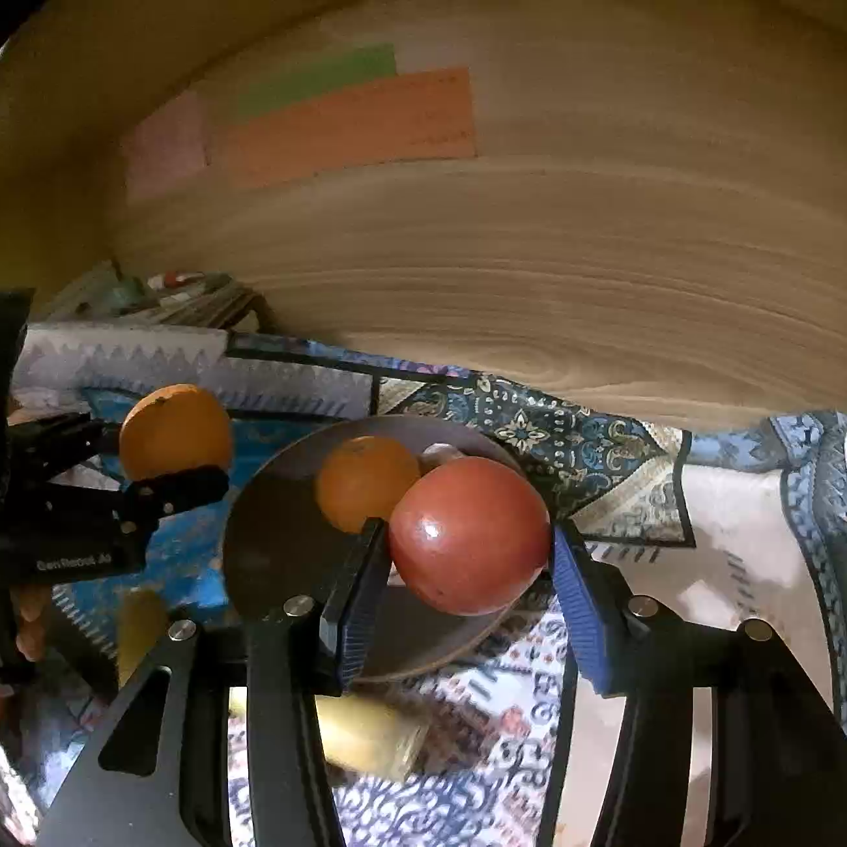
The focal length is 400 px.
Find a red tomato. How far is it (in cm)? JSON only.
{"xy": [469, 530], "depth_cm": 10.2}
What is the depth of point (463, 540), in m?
0.101
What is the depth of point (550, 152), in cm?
19.0
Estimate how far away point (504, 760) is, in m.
0.133
